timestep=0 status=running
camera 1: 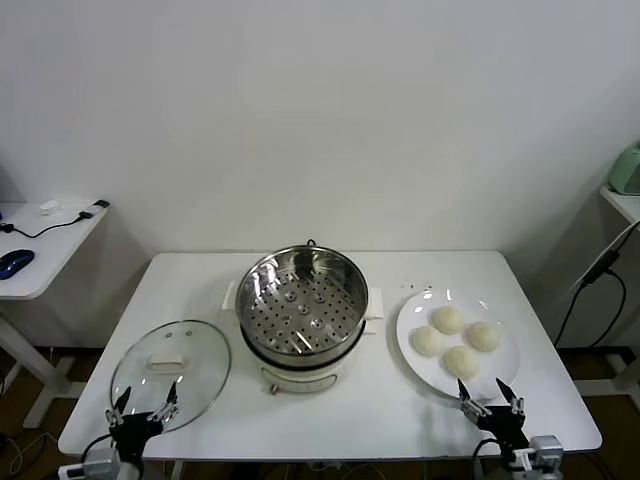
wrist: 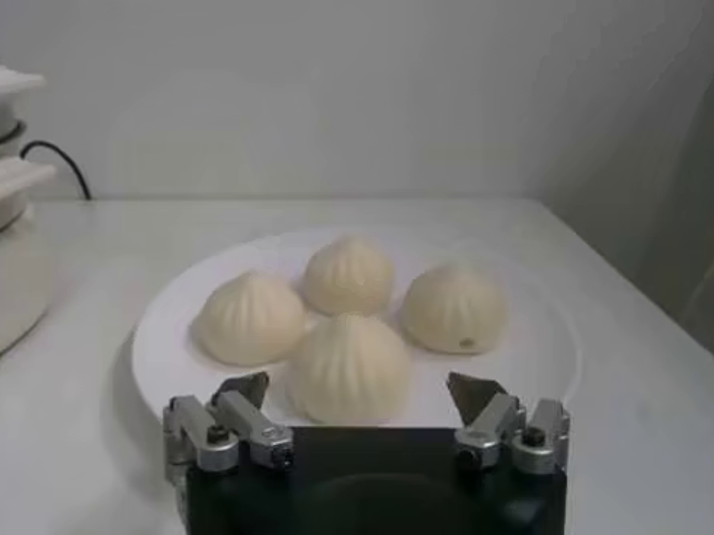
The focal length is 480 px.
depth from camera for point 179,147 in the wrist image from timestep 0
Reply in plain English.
The depth of point 179,147 in the wrist image from timestep 0 is 62.9cm.

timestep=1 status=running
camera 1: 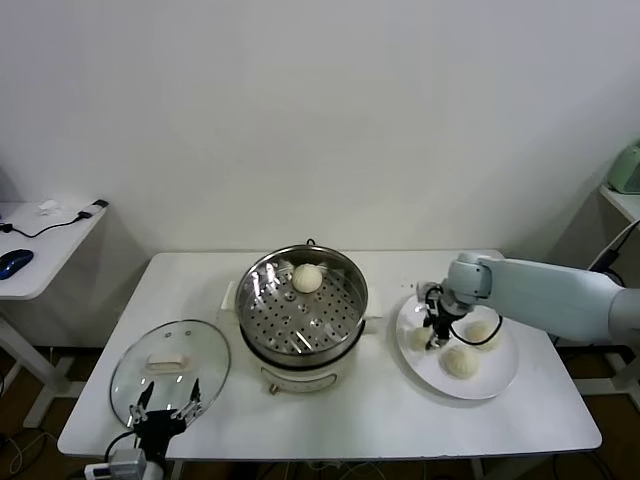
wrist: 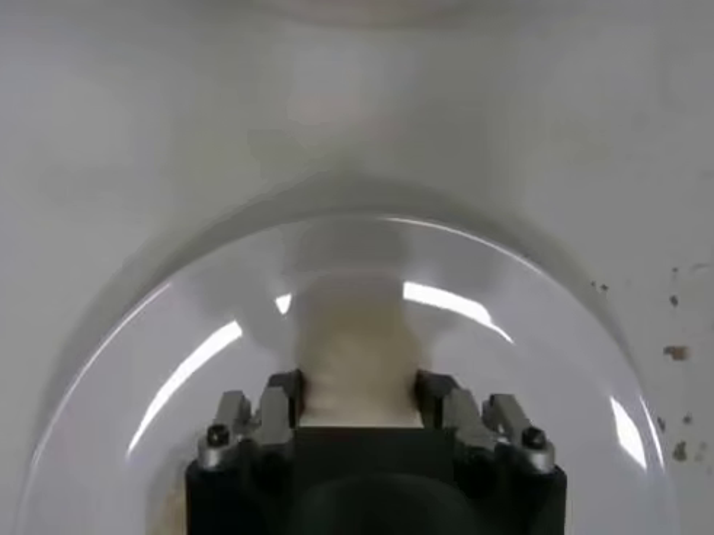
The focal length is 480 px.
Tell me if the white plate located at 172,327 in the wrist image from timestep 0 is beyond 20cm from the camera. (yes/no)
yes

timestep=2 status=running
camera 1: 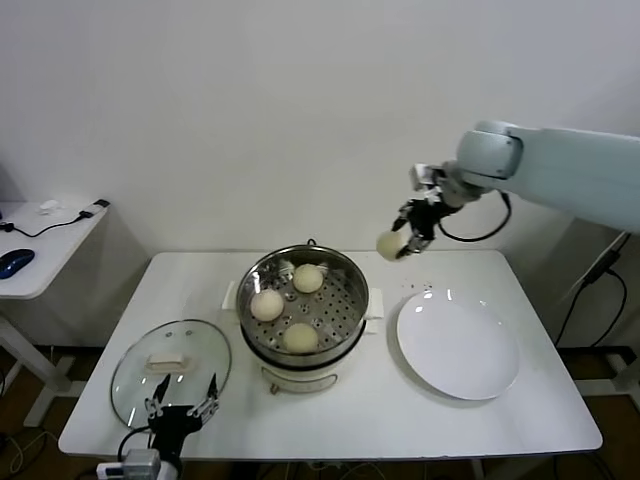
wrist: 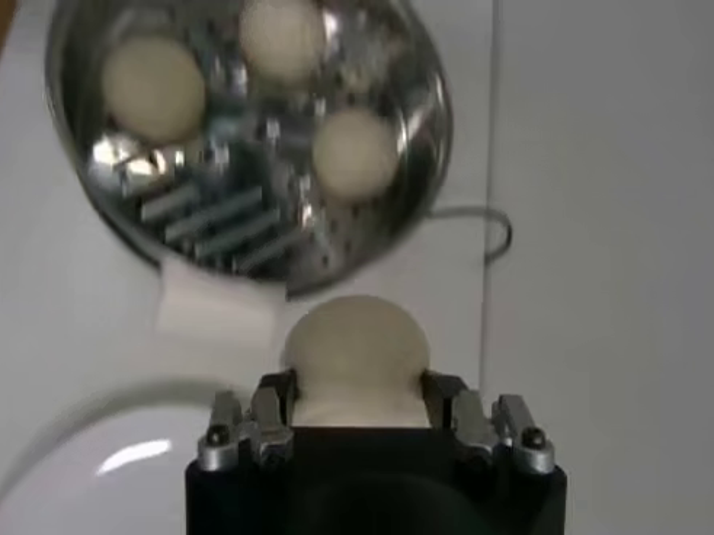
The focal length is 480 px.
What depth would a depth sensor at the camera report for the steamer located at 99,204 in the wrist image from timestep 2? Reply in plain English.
The picture puts the steamer located at 99,204 in the wrist image from timestep 2 at a depth of 32.1cm.

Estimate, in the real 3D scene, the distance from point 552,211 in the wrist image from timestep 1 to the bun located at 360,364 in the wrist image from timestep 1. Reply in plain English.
The 3D distance between point 552,211 in the wrist image from timestep 1 and the bun located at 360,364 in the wrist image from timestep 1 comes to 13.2cm.

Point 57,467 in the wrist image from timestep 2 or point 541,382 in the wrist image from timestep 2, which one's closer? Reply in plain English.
Looking at point 541,382 in the wrist image from timestep 2 and point 57,467 in the wrist image from timestep 2, the camera sits closer to point 57,467 in the wrist image from timestep 2.

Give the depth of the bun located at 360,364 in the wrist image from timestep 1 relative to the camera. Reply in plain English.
The range from the camera to the bun located at 360,364 in the wrist image from timestep 1 is 25.4cm.

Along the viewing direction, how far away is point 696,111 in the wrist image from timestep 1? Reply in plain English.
As far as I can tell, point 696,111 in the wrist image from timestep 1 is 27.7cm from the camera.

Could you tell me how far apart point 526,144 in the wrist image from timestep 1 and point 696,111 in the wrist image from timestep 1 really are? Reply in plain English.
Taking depth into account, point 526,144 in the wrist image from timestep 1 and point 696,111 in the wrist image from timestep 1 are 10.5cm apart.

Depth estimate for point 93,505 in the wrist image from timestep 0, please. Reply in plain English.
The distance between the lens and point 93,505 in the wrist image from timestep 0 is 24.3cm.

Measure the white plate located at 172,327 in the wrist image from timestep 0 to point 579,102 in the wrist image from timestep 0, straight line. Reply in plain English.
The real-world distance between the white plate located at 172,327 in the wrist image from timestep 0 and point 579,102 in the wrist image from timestep 0 is approximately 57.3cm.

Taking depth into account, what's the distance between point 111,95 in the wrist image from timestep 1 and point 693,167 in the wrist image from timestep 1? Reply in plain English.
The segment joining point 111,95 in the wrist image from timestep 1 and point 693,167 in the wrist image from timestep 1 has a length of 31.6cm.

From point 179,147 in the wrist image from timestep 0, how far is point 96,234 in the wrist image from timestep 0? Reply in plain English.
As the crow flies, point 179,147 in the wrist image from timestep 0 to point 96,234 in the wrist image from timestep 0 is 15.8cm.

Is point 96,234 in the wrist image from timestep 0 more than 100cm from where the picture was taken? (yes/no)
no

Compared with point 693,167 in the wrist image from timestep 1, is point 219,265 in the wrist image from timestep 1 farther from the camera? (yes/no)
no

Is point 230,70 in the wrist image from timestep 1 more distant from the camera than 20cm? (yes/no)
yes

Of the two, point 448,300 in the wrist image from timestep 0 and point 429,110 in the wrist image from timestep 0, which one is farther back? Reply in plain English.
Of point 448,300 in the wrist image from timestep 0 and point 429,110 in the wrist image from timestep 0, the one farther from the camera is point 429,110 in the wrist image from timestep 0.

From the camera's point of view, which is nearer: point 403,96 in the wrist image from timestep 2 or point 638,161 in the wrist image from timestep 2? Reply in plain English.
Of point 638,161 in the wrist image from timestep 2 and point 403,96 in the wrist image from timestep 2, the one nearer the lens is point 403,96 in the wrist image from timestep 2.

